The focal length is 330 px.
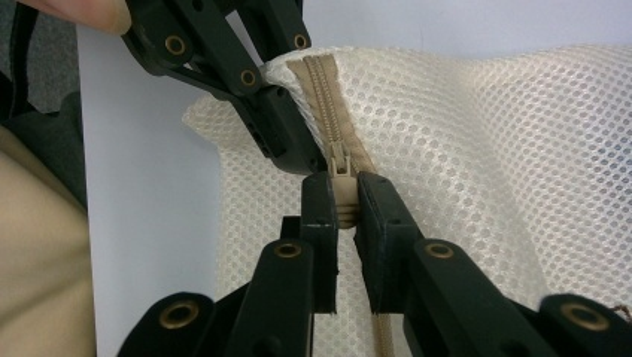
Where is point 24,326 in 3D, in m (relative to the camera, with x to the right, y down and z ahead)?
(-0.148, 0.076, 0.164)

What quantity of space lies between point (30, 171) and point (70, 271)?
6.7cm

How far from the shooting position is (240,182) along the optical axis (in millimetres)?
164

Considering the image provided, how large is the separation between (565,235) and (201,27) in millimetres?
179

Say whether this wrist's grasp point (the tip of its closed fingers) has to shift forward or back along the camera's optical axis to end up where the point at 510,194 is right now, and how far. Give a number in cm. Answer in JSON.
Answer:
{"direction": "forward", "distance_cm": 3.2}

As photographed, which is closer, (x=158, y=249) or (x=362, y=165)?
(x=362, y=165)

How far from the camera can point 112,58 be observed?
177mm

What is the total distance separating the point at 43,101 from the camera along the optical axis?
0.823 metres

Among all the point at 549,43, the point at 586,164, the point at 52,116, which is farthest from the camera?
the point at 52,116

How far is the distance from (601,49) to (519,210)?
9.0 centimetres

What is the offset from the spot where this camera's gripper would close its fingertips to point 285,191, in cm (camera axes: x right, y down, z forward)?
(-2.3, 0.0, 4.6)

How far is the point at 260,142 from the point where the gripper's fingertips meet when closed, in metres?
0.046

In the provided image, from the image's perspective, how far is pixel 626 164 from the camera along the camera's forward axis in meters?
0.151

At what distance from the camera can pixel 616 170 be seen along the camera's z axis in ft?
0.493

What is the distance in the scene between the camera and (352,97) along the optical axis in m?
0.099

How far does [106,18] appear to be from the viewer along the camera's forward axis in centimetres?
10.2

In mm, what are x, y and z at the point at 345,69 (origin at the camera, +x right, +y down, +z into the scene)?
(9, -34, 100)

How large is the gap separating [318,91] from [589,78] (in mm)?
144

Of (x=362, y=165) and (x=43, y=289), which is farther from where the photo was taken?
(x=43, y=289)

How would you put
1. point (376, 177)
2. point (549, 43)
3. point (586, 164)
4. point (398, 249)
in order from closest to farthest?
point (398, 249)
point (376, 177)
point (586, 164)
point (549, 43)

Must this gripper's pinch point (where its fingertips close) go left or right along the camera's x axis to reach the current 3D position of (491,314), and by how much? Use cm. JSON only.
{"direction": "right", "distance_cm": 1.9}

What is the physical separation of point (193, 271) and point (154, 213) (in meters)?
0.035

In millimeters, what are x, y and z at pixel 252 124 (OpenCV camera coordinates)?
(-25, -22, 129)

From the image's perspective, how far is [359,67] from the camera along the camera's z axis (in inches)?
3.99

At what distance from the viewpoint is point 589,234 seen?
15.0cm
